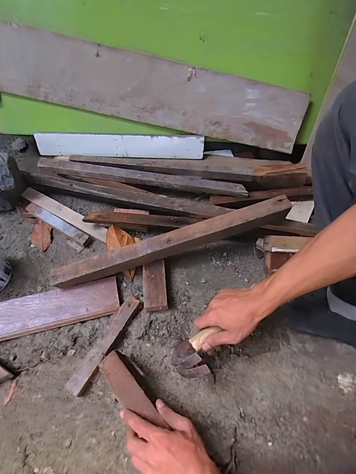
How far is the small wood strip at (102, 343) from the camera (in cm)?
51.0
